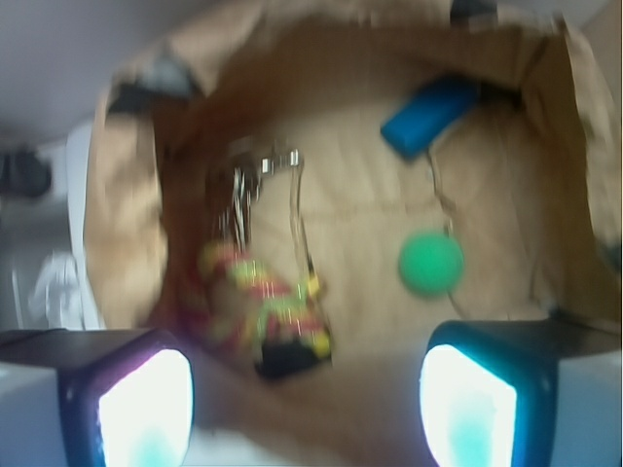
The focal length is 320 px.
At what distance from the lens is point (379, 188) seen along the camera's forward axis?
0.770ft

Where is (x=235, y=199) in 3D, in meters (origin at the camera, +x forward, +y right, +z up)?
(0.233, -0.044, 0.028)

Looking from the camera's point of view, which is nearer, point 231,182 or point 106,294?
point 106,294

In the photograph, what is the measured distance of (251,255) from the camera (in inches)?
9.13

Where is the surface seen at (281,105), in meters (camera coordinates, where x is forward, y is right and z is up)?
(0.231, -0.010, 0.096)

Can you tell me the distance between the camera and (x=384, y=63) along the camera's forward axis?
0.213m

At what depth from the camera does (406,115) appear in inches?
8.61

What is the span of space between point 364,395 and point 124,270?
179mm

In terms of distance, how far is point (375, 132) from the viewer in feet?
0.775

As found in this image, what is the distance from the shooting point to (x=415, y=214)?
23.2 cm

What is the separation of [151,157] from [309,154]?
132mm

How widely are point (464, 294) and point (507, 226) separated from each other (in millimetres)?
58

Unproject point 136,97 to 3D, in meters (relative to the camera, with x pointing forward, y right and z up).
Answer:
(0.124, -0.064, 0.056)

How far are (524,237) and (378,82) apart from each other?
0.153 m

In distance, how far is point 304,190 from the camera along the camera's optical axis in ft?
0.773

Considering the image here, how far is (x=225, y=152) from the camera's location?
0.236 metres

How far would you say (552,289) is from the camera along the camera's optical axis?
0.199m

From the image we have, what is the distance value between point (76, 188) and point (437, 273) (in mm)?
276

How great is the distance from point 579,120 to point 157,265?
0.607 ft
